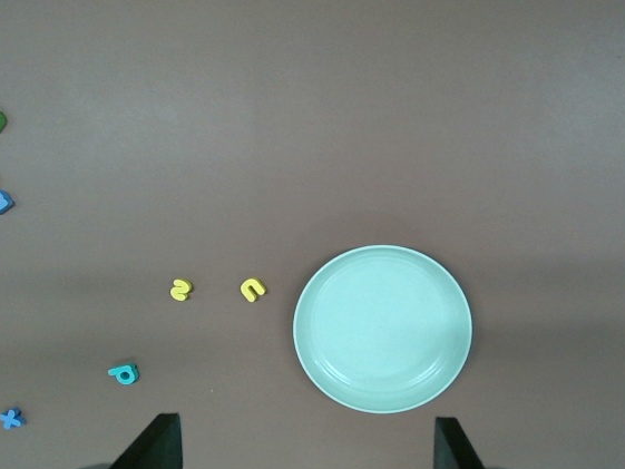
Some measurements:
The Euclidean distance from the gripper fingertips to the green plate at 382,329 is 34 centimetres.
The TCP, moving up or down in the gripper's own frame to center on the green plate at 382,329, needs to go 5 centimetres down.
